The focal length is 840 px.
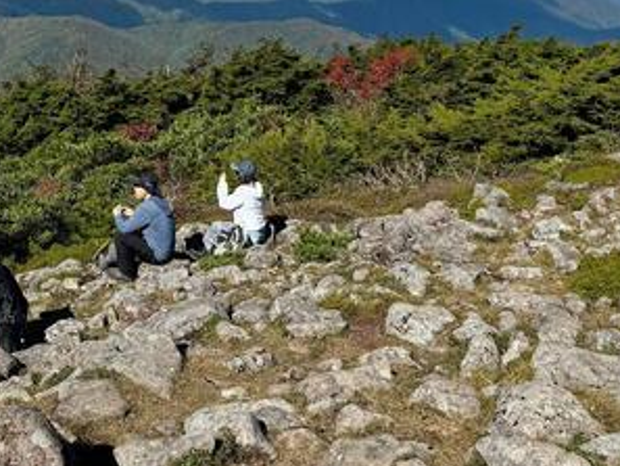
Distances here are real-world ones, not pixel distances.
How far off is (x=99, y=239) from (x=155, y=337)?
10.3 metres

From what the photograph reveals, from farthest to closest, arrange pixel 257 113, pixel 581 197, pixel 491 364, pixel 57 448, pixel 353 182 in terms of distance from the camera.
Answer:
pixel 257 113 → pixel 353 182 → pixel 581 197 → pixel 491 364 → pixel 57 448

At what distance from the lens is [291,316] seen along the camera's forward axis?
11437 mm

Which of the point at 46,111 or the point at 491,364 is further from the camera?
the point at 46,111

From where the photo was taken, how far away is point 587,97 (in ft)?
72.2

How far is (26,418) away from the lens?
770cm

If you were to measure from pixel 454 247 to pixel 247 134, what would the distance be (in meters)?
18.8

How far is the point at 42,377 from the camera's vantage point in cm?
1001

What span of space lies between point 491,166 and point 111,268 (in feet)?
33.3

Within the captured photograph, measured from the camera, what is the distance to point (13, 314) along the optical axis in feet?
37.1

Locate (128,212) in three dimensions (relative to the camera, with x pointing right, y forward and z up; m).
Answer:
(-3.19, 14.49, 0.35)

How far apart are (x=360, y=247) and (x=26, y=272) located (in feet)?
24.3

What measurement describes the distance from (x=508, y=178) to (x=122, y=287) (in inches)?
349

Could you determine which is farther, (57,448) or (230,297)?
(230,297)

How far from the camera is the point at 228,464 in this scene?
782cm

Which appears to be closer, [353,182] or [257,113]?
[353,182]

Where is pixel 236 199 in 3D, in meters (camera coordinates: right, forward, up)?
(-1.31, 14.90, 0.60)

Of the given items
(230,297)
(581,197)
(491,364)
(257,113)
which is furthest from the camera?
(257,113)

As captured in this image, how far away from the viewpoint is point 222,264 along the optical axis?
14.2 m

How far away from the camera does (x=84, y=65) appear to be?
222 ft

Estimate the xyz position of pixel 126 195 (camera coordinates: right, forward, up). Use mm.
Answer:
(-5483, 24579, 1095)

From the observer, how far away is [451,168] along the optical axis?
69.1 feet

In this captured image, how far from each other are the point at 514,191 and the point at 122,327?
25.4ft
